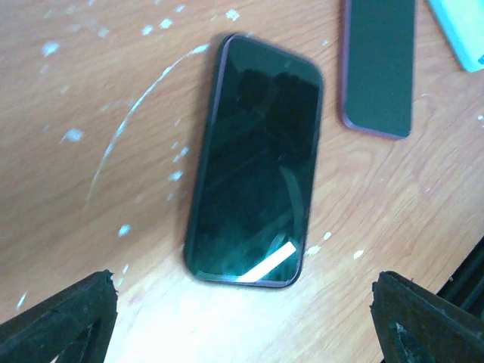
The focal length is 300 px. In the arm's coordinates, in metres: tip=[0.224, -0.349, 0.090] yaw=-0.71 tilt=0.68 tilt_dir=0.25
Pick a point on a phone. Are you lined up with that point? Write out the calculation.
Phone: pixel (249, 218)
Where the gripper would land if lowered vertically: (188, 259)
Gap right in the picture ≈ 0.036 m
Gap up in the picture ≈ 0.022 m
Picture right, in the arm's axes = (cos(yaw), sin(yaw)) = (cos(-0.71), sin(-0.71)) = (0.758, -0.652)
Picture up, in the arm's axes = (-sin(yaw), cos(yaw)) = (0.652, 0.758)
Move = gap right * picture right + gap up * picture up = 0.036 * (0.758, -0.652) + 0.022 * (0.652, 0.758) = (0.042, -0.007) m
New position = tip + move = (0.224, -0.349) + (0.042, -0.007) = (0.266, -0.356) m
Distance to move = sqrt(0.042^2 + (-0.007)^2) = 0.043 m
Lined up (within 0.02 m)? 0.043 >= 0.02, so no
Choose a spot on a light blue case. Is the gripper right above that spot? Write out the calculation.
Light blue case: pixel (461, 17)
Where the gripper would land if lowered vertically: (188, 259)
Gap right in the picture ≈ 0.261 m
Gap up in the picture ≈ 0.213 m
Picture right, in the arm's axes = (cos(yaw), sin(yaw)) = (cos(-0.71), sin(-0.71)) = (0.758, -0.652)
Picture up, in the arm's axes = (-sin(yaw), cos(yaw)) = (0.652, 0.758)
Move = gap right * picture right + gap up * picture up = 0.261 * (0.758, -0.652) + 0.213 * (0.652, 0.758) = (0.337, -0.009) m
New position = tip + move = (0.224, -0.349) + (0.337, -0.009) = (0.561, -0.358) m
Distance to move = sqrt(0.337^2 + (-0.009)^2) = 0.337 m
Lined up (within 0.02 m)? 0.337 >= 0.02, so no
